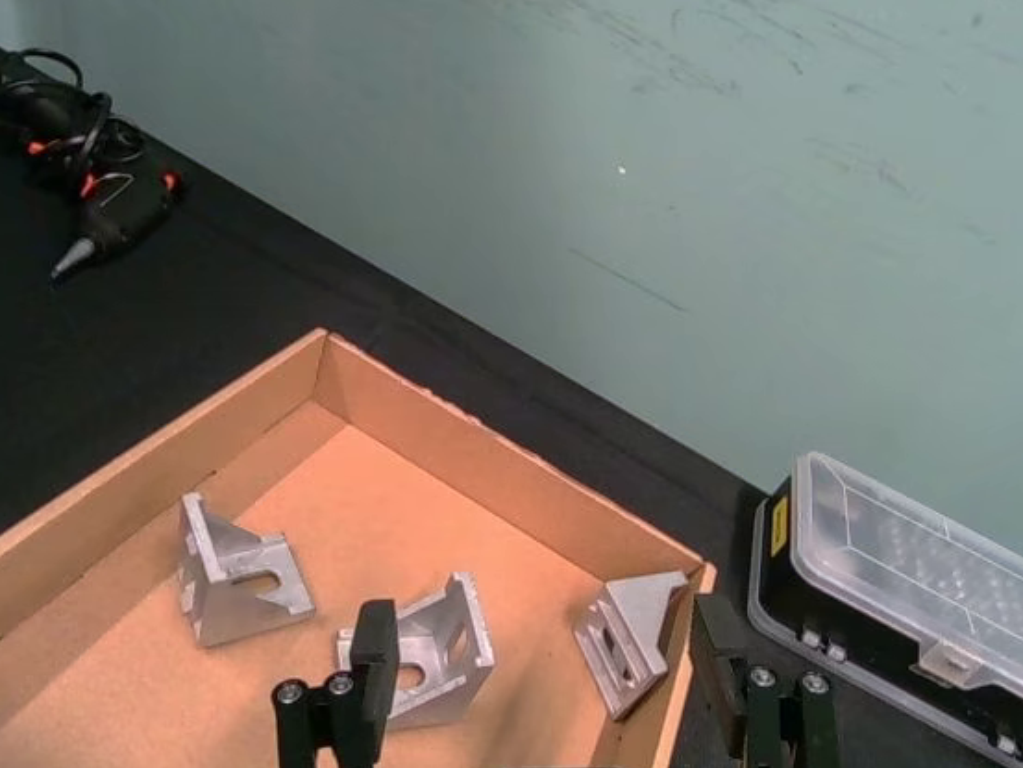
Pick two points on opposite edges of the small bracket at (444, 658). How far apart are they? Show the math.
True span: about 5.0 cm
Endpoints: (439, 725), (452, 573)
Span in the image = sqrt((452 - 439)^2 + (725 - 573)^2) = 153 px
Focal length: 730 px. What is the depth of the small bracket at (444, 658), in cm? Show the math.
Depth = focal length * true span / span in the image = 730 * 5.0 / 153 = 23.9 cm
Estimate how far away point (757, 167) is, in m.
0.595
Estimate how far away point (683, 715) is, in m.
0.288
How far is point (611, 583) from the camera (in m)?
0.280
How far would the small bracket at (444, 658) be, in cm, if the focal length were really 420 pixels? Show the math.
Depth = focal length * true span / span in the image = 420 * 5.0 / 153 = 13.7 cm
